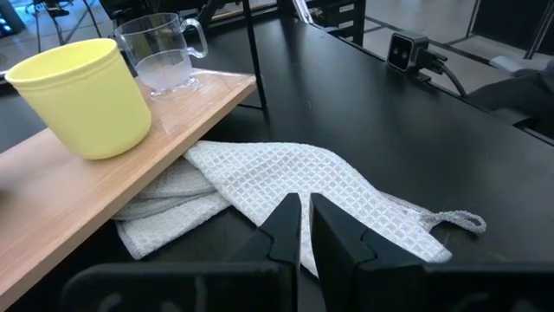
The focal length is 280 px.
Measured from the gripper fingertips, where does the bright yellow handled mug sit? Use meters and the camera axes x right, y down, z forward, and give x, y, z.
[-0.176, -0.080, 0.114]

